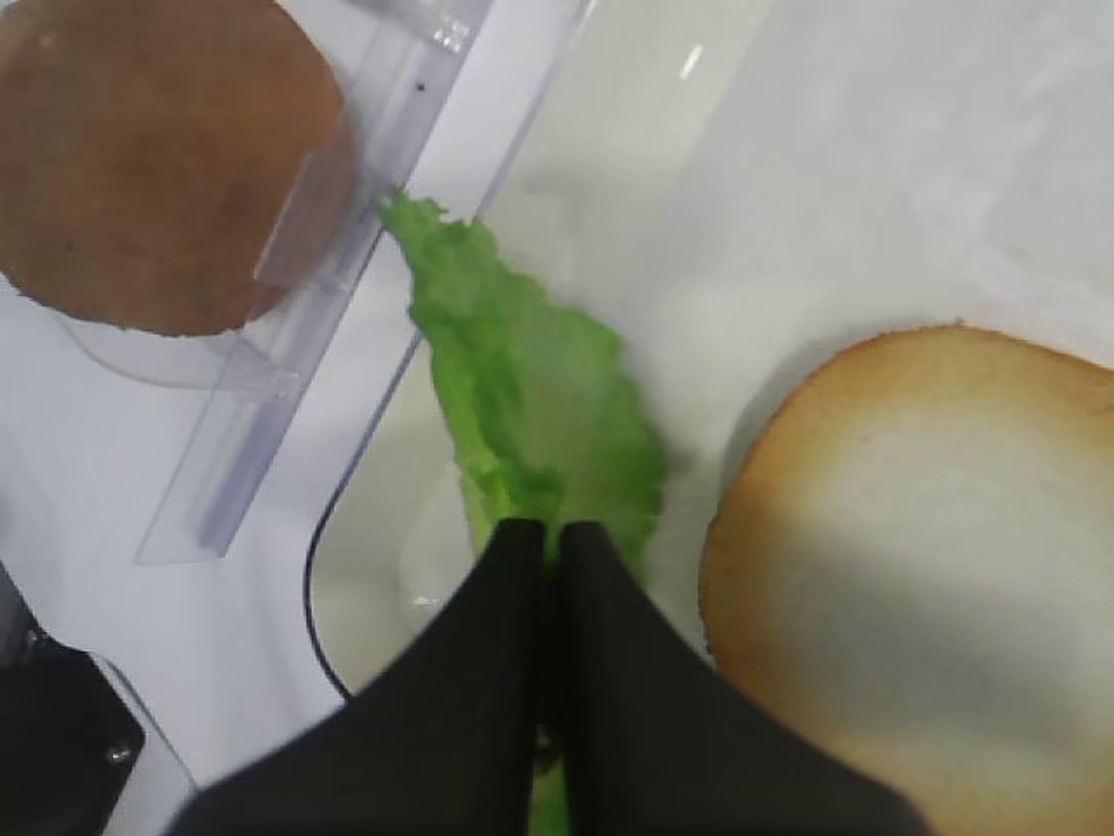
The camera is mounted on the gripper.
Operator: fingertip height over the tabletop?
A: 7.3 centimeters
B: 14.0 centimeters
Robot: A
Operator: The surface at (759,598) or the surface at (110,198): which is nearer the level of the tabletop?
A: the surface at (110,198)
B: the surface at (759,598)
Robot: B
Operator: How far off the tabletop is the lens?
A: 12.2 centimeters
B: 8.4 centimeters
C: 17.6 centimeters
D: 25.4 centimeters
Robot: C
